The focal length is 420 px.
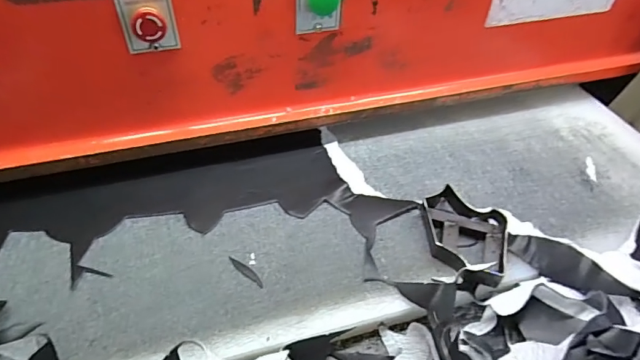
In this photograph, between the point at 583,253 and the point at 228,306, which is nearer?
the point at 228,306

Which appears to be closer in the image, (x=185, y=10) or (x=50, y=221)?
(x=185, y=10)

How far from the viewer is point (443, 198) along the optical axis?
2.068 ft

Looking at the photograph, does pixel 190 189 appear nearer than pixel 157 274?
No

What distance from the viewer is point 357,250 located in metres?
0.563

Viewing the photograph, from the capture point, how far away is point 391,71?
0.659 meters

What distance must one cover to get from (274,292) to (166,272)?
138 mm

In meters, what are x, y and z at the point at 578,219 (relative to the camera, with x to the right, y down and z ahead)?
(0.375, 0.057, 0.622)

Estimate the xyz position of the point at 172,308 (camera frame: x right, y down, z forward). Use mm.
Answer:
(-173, 151, 496)

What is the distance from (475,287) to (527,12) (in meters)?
0.431

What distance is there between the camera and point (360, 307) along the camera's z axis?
0.509 m

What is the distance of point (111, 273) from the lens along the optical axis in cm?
52.4

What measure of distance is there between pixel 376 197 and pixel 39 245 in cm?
45.8

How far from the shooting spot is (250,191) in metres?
0.623

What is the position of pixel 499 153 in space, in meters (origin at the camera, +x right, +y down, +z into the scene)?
(0.298, -0.044, 0.711)

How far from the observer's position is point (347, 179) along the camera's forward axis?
0.643 m

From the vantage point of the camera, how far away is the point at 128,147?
22.74 inches

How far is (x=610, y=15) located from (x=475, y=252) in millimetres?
495

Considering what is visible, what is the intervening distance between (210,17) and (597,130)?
2.257 ft

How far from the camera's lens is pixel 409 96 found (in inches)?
27.48

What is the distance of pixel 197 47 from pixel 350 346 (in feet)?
1.362
